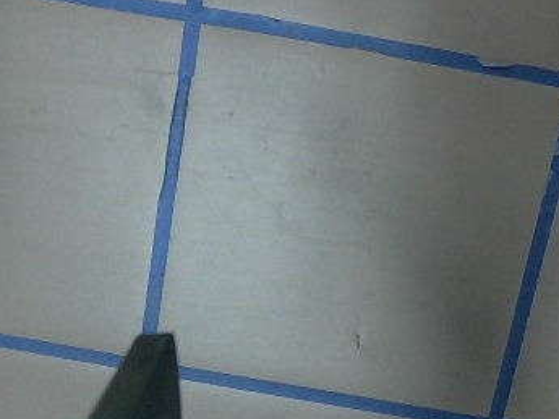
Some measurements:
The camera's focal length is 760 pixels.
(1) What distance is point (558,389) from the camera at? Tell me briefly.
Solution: 19.8in from the camera.
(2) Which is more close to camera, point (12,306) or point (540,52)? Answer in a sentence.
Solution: I'd say point (540,52).
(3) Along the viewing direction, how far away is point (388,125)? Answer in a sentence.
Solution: I'd estimate 18.3in.
